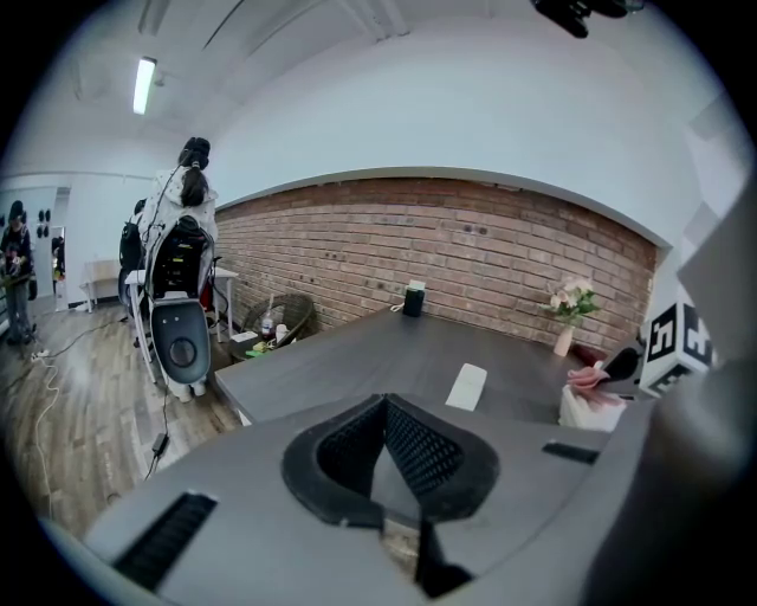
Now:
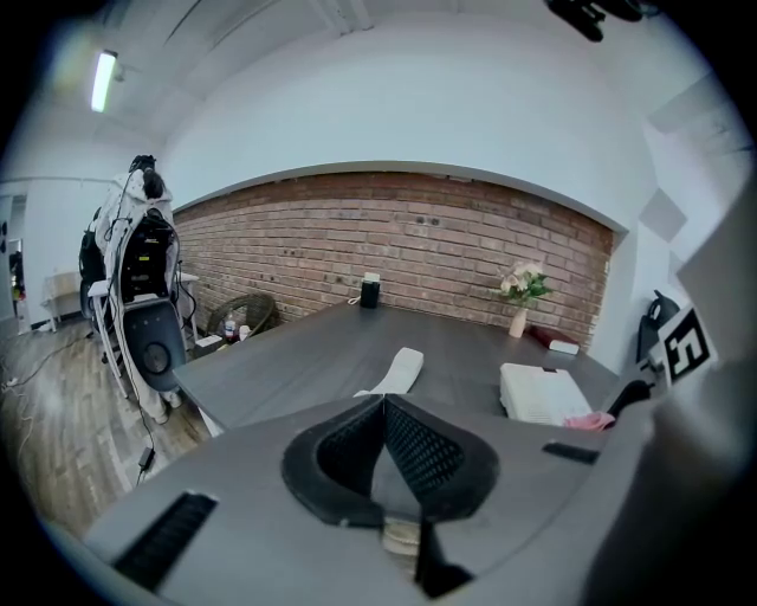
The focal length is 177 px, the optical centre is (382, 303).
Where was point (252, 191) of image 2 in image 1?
[294, 193]
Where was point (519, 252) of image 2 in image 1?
[567, 266]
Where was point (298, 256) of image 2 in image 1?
[340, 259]
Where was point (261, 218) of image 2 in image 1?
[304, 220]
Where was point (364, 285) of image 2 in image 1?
[409, 293]
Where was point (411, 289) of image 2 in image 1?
[455, 299]
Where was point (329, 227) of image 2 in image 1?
[373, 232]
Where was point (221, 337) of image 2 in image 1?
[257, 334]
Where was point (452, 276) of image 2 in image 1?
[498, 288]
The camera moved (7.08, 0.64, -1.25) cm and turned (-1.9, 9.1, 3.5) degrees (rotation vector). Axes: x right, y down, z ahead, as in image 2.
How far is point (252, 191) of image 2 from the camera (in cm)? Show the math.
Match in image 1: (294, 193)
Lens distortion: too large to triangulate
Depth ~ 100.6 cm
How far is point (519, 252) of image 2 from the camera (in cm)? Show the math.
Match in image 1: (567, 266)
Lens distortion: too large to triangulate
Depth ~ 71.2 cm
